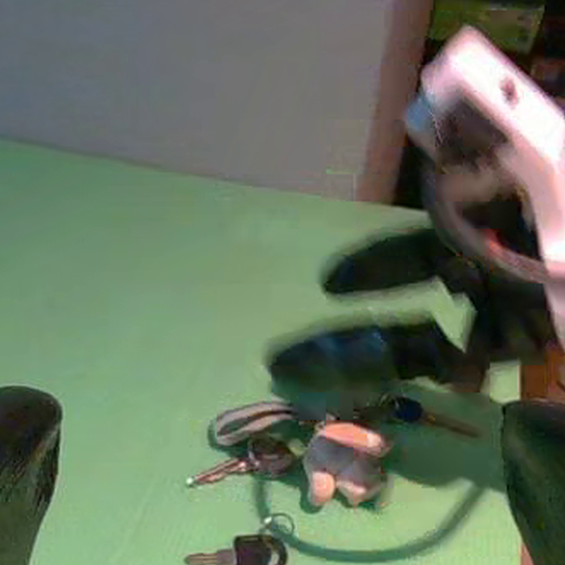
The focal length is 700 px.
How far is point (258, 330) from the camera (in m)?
0.390
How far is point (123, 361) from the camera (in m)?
0.366
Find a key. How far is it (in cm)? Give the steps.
Pixel: (256, 557)
Edges: (186, 557), (285, 557)
Size in pixels = 285 − 186 = 99 px
Actual size ≈ 4.0 cm
Distance = focal length × actual size ÷ size in pixels = 700 × 4.0 ÷ 99 = 28.3 cm
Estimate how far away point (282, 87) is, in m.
0.501
